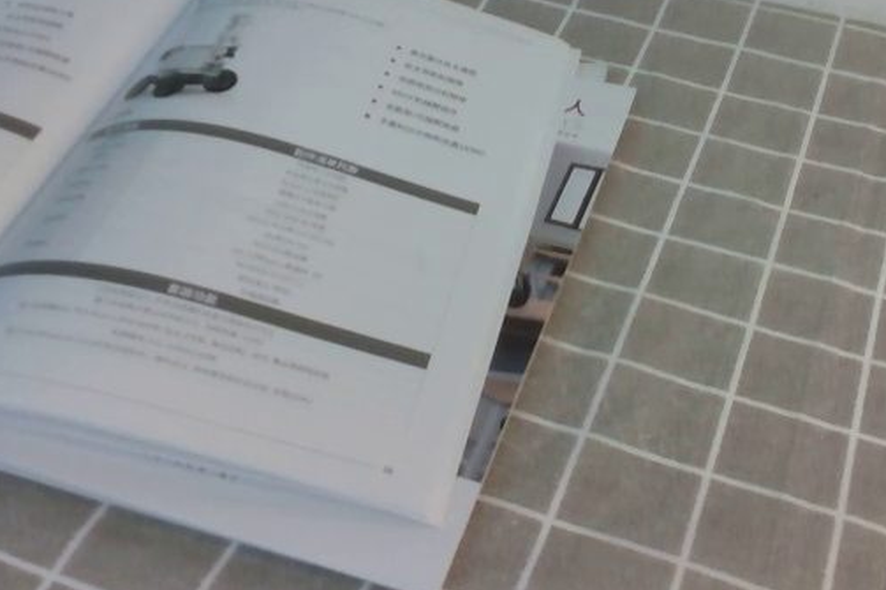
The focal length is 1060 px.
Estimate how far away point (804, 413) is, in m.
0.414
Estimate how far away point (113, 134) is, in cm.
46.7
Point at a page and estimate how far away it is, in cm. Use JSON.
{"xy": [261, 273], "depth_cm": 40.5}
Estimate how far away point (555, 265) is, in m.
0.452
